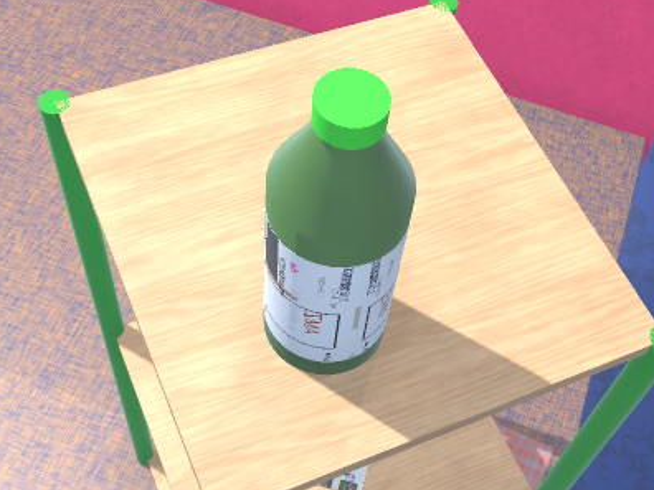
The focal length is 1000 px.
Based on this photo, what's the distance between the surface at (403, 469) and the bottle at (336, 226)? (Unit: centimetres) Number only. 42.2
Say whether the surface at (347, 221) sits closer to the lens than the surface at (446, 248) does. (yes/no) Yes.
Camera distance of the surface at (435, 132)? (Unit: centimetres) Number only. 60.0
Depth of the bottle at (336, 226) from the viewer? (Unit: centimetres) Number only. 40.2
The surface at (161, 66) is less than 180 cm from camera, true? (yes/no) Yes.
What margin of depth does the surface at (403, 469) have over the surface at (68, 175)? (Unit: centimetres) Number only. 13.9
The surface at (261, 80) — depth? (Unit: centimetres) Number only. 61.4
